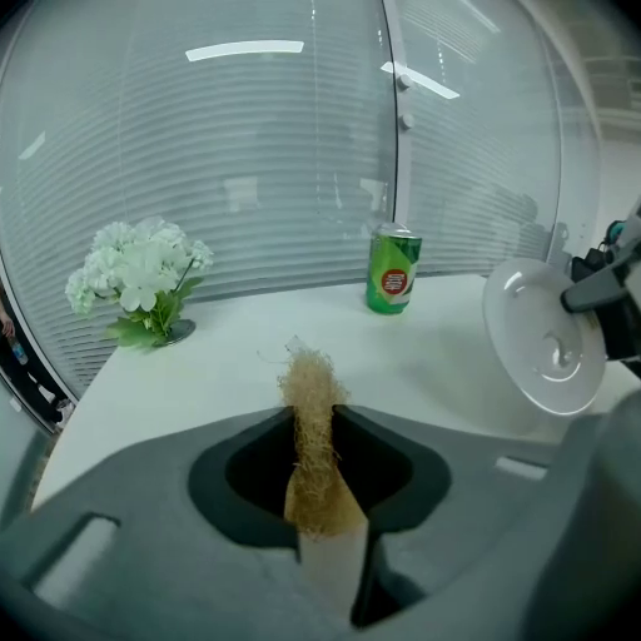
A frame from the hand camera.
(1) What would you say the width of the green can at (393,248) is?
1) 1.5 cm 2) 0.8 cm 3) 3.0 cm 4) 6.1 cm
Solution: 4) 6.1 cm
